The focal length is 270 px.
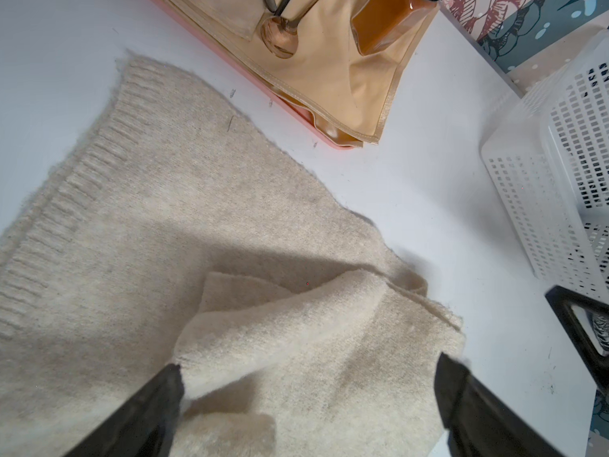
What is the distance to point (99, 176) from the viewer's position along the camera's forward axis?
0.738ft

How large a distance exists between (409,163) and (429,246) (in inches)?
4.48

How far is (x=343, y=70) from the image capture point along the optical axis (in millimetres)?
296

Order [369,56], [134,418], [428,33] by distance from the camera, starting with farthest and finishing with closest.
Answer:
[428,33] → [369,56] → [134,418]

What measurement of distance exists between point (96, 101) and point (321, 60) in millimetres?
214

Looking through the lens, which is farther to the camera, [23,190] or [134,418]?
[23,190]

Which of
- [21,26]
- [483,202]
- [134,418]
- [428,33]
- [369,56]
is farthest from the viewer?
[483,202]

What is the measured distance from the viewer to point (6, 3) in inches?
7.91

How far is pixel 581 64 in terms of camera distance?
352mm

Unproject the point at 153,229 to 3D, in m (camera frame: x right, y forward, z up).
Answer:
(-0.133, 0.241, 0.000)

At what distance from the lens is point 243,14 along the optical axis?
0.862 feet

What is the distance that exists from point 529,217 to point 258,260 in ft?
1.38

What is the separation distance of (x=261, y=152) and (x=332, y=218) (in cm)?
10.5

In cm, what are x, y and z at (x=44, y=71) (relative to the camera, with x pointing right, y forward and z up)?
(-20.2, 21.1, 11.4)

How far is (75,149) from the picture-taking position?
0.22 metres

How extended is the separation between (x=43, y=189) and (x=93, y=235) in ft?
0.15

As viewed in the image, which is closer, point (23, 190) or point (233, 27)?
point (23, 190)

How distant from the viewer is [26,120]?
0.21 metres

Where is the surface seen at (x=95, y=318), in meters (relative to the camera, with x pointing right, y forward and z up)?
(-0.171, 0.226, -0.069)

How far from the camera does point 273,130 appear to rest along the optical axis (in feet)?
0.93

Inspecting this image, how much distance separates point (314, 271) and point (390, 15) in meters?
0.26

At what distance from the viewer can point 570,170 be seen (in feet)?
1.71

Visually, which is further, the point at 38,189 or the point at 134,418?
the point at 38,189
